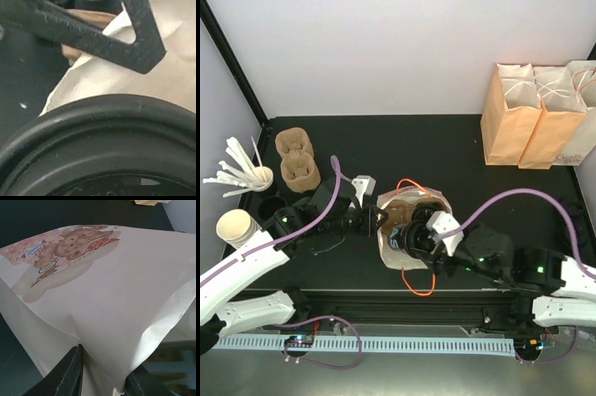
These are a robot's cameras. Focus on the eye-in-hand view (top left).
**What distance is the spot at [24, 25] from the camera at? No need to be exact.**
about 15 cm

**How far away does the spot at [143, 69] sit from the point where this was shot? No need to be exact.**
about 18 cm

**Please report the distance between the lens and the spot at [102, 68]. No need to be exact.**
about 19 cm

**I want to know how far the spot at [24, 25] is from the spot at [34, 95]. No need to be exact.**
about 36 cm

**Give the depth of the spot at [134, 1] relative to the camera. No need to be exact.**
about 16 cm

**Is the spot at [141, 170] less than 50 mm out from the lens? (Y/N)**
N

